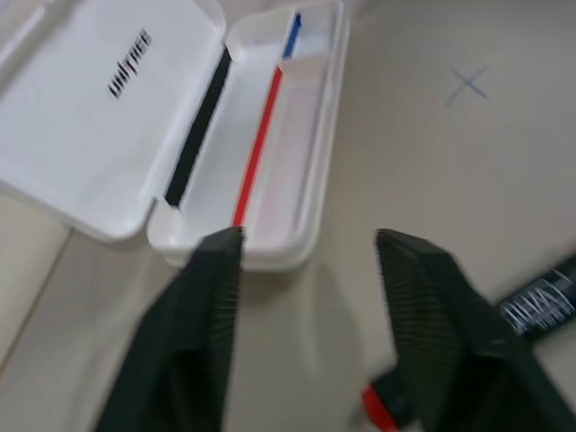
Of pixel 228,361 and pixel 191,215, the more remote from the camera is pixel 191,215.
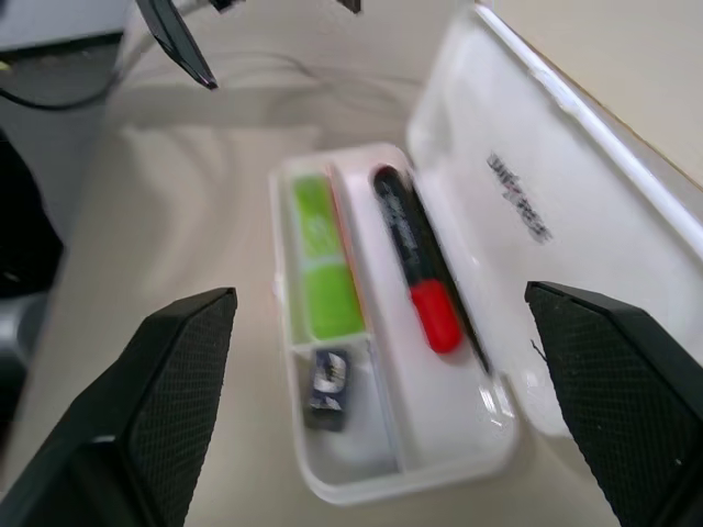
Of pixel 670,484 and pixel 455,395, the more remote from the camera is pixel 455,395.
